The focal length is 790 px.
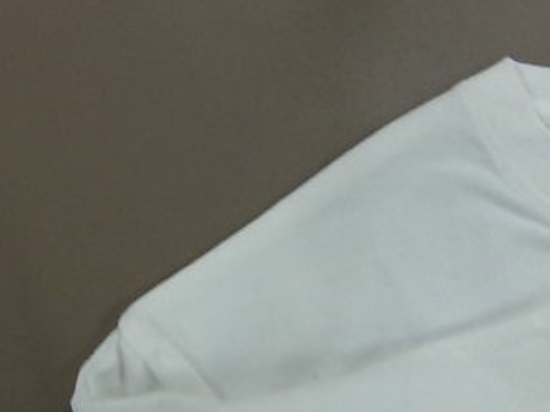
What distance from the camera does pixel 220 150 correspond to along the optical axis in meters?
0.299

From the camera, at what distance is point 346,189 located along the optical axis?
297 millimetres

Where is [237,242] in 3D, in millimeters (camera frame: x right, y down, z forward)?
(-14, 13, 285)

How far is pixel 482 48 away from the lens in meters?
0.329

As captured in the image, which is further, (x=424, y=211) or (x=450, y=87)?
(x=450, y=87)

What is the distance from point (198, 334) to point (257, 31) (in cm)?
12.7

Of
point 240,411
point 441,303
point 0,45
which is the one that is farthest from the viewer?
point 0,45

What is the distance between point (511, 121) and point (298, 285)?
0.357 feet

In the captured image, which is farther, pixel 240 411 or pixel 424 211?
pixel 424 211

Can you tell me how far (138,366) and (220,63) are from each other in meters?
0.123

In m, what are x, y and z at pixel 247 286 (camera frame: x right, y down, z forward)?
(-0.010, 0.028, 0.279)

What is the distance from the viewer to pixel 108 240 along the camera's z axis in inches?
11.07

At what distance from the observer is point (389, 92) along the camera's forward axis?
317mm

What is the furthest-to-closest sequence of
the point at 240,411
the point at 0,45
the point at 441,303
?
1. the point at 0,45
2. the point at 441,303
3. the point at 240,411

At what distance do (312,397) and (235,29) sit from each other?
0.148 meters

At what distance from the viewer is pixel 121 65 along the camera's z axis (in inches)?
12.14

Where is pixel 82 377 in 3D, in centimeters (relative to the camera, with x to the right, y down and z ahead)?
(-6.3, 5.7, 26.0)

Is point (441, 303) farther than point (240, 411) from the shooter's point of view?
Yes

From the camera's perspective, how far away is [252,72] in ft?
1.028

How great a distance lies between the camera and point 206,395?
26.3cm

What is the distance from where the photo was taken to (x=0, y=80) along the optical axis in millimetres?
300

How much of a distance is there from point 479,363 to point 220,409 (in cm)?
8.9

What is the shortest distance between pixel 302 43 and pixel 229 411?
0.148 meters
